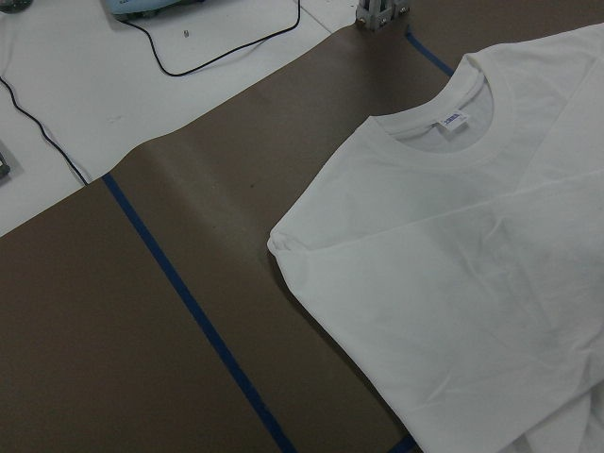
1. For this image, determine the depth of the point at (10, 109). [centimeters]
67.6 centimeters
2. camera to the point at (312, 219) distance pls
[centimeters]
45.2 centimeters
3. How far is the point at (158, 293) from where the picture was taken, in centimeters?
42.7 centimeters
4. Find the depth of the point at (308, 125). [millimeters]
505 millimeters
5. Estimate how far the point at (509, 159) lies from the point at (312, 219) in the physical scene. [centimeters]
22.2 centimeters
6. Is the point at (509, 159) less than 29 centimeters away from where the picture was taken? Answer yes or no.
no
